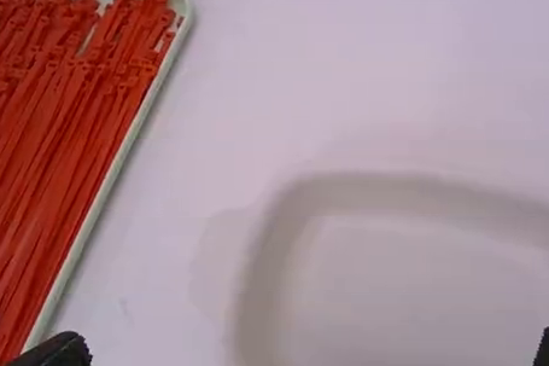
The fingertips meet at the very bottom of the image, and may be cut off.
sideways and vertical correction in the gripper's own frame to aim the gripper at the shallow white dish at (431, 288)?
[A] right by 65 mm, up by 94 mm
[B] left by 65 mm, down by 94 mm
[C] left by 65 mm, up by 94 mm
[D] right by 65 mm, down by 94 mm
D
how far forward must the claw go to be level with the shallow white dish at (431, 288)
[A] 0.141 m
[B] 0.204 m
A
